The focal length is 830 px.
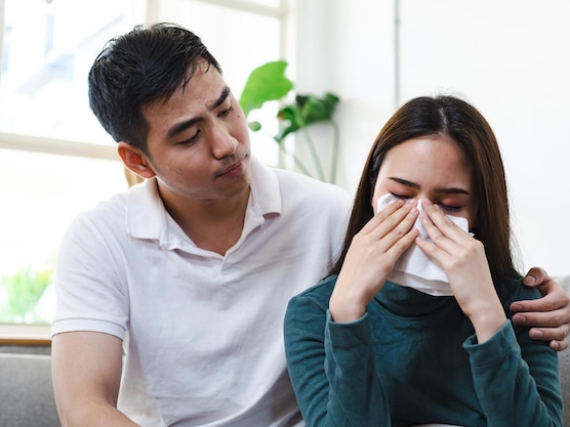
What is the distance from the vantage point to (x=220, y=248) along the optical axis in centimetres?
174

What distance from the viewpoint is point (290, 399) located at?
5.48ft

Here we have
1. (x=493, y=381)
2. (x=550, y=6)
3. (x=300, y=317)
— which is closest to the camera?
(x=493, y=381)

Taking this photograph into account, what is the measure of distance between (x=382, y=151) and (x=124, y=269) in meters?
0.59

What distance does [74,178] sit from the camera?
3601mm

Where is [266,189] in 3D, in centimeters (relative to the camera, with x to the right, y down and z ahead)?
(-4, -5, 177)

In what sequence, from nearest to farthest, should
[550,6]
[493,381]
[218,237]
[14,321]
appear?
[493,381] → [218,237] → [550,6] → [14,321]

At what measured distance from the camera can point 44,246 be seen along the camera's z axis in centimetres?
352

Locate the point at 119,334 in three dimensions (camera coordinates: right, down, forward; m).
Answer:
(-0.33, 0.24, 1.64)

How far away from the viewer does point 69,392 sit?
157cm

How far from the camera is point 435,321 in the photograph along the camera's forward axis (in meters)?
1.41

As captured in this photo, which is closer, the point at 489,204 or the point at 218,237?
the point at 489,204

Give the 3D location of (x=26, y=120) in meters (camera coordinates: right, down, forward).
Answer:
(-1.10, -0.40, 3.54)

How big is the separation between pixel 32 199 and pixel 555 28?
2170 mm

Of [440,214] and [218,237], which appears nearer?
[440,214]

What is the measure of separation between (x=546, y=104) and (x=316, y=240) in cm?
145

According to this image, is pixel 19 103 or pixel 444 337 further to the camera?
pixel 19 103

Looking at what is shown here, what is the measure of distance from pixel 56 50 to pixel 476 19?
179cm

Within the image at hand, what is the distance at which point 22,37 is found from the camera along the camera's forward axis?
3570mm

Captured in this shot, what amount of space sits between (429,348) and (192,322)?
19.8 inches

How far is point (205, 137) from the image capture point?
1649 mm

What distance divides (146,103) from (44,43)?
2156mm

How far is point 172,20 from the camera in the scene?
393 cm
